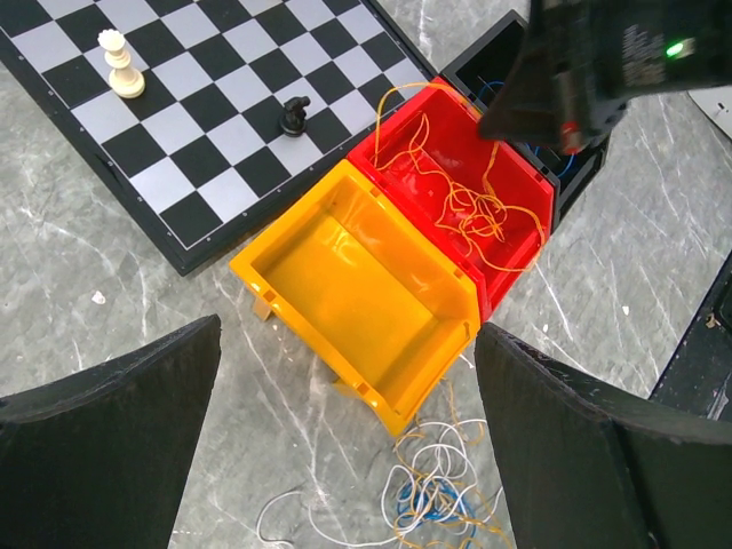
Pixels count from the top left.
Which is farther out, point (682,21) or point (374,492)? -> point (374,492)
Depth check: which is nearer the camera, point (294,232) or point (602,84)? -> point (602,84)
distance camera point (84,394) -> 8.3 centimeters
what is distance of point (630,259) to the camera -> 49.3 centimeters
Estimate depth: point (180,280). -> 35.9 centimeters
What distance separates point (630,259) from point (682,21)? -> 33.8 centimeters
